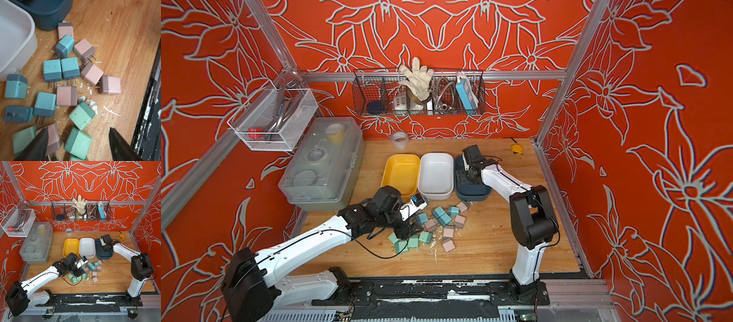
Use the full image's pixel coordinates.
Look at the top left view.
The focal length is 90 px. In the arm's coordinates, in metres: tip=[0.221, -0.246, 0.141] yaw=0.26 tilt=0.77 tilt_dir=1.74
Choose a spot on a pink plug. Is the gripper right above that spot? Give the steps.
Pink plug: at (54, 136)
Where the gripper would land: (73, 121)
Offset right in the picture ≈ -0.037 m
Offset up in the picture ≈ -0.025 m
Picture right, in the arm's axes = (cos(yaw), sin(yaw)) = (cos(0.26), sin(0.26)) = (0.966, 0.257)
Picture up, in the arm's axes = (-sin(yaw), cos(yaw)) = (-0.257, 0.966)
Move = offset right × picture right + offset up × picture up = -0.037 × (0.966, 0.257) + (-0.025) × (-0.257, 0.966) = (-0.029, -0.034) m
Target = tip + move = (0.221, -0.246) + (-0.029, -0.034) = (0.192, -0.280) m
Length of the move = √((-0.029)² + (-0.034)²) = 0.045 m
Lined up (within 0.02 m)? 0.045 ≥ 0.02, so no
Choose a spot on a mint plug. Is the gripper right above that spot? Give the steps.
Mint plug: at (77, 142)
Where the gripper would land: (73, 121)
Offset right in the picture ≈ 0.010 m
Offset up in the picture ≈ -0.036 m
Picture right, in the arm's axes = (cos(yaw), sin(yaw)) = (cos(0.26), sin(0.26)) = (0.966, 0.257)
Picture up, in the arm's axes = (-sin(yaw), cos(yaw)) = (-0.257, 0.966)
Move = offset right × picture right + offset up × picture up = 0.010 × (0.966, 0.257) + (-0.036) × (-0.257, 0.966) = (0.019, -0.032) m
Target = tip + move = (0.221, -0.246) + (0.019, -0.032) = (0.240, -0.278) m
Length of the move = √(0.019² + (-0.032)²) = 0.037 m
Lined up (within 0.02 m)? 0.037 ≥ 0.02, so no
